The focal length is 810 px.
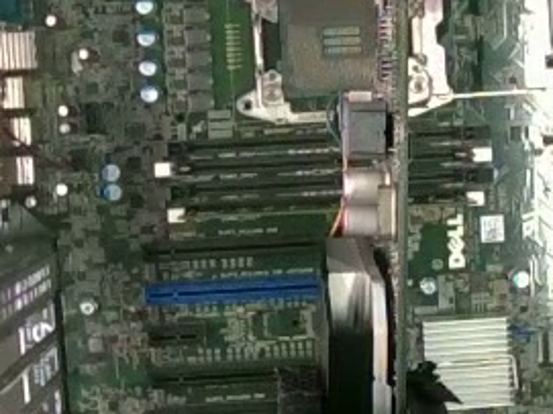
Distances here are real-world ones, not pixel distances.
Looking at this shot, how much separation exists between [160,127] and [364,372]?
0.876ft

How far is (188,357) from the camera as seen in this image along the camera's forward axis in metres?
0.398

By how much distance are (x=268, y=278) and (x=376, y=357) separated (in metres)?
0.255

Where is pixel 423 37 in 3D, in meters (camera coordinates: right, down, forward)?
(0.069, -0.080, 0.370)

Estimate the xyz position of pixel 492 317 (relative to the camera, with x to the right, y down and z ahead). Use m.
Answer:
(0.105, 0.053, 0.390)

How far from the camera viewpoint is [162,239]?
15.43 inches

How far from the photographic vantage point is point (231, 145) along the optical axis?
38.4cm

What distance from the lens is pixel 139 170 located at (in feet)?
1.274

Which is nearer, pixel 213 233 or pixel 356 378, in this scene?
pixel 356 378

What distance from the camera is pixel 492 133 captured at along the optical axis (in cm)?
38.0

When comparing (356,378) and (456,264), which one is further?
(456,264)

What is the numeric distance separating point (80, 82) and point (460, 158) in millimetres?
184

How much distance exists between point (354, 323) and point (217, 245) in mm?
255

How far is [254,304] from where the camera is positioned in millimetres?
394

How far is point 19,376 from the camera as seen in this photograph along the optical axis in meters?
0.347

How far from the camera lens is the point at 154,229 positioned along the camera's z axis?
0.392 metres

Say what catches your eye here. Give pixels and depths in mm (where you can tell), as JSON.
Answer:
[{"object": "gpu", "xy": [362, 264]}, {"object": "motherboard", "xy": [551, 121], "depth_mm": 379}]

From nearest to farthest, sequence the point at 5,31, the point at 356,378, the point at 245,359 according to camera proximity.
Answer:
the point at 356,378 → the point at 5,31 → the point at 245,359
